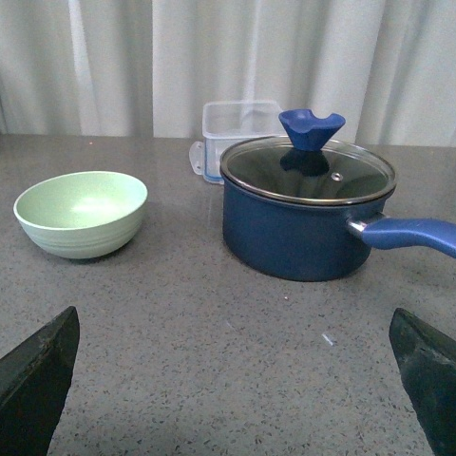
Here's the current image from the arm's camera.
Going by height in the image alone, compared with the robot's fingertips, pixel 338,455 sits lower.
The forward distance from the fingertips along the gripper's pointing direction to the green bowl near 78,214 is 32.2 centimeters.
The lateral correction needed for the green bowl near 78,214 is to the left.
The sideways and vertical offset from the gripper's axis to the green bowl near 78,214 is 14.8 centimeters to the left and 13.6 centimeters down.
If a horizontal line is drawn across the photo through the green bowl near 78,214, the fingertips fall below it.
